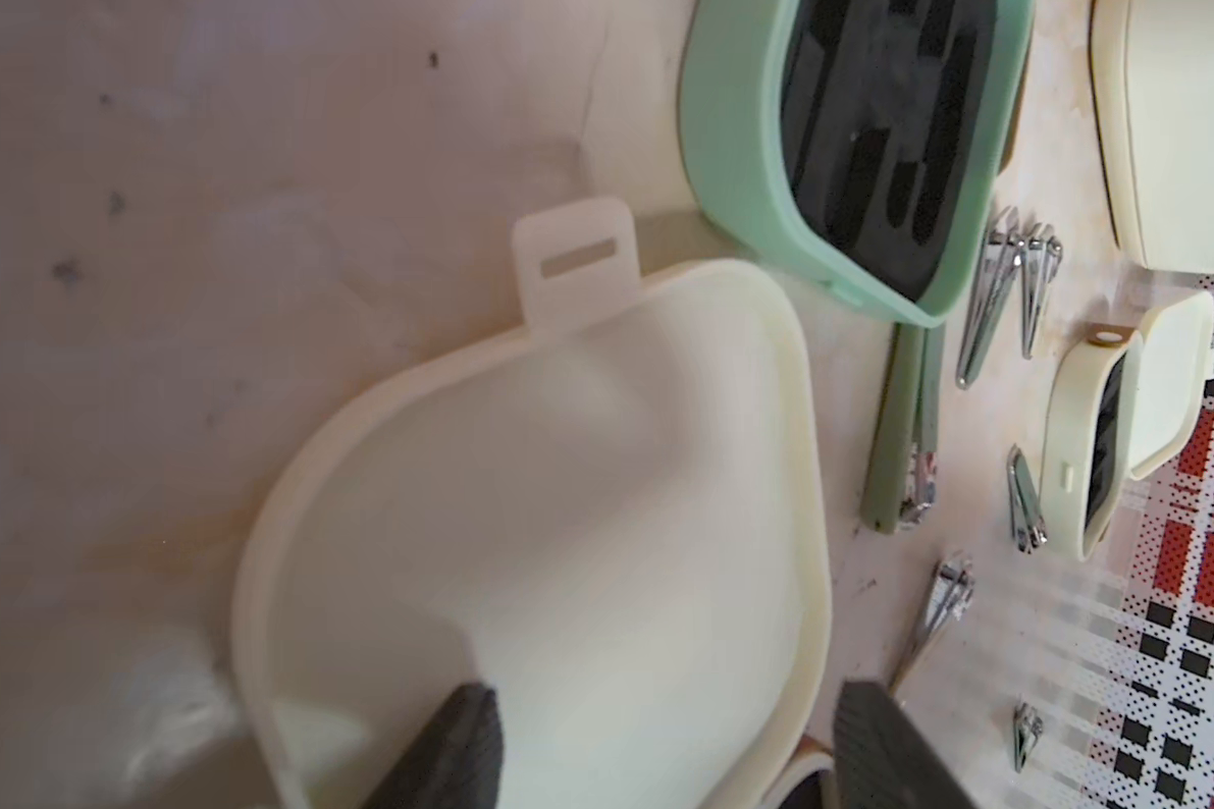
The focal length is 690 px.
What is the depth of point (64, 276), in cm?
6.5
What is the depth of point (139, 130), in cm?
6.8
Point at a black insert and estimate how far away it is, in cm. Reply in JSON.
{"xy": [901, 4], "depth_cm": 15.4}
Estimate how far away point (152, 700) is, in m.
0.076
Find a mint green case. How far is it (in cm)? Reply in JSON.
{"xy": [745, 90], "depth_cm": 11.2}
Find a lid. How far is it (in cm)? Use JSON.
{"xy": [1173, 331], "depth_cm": 43.5}
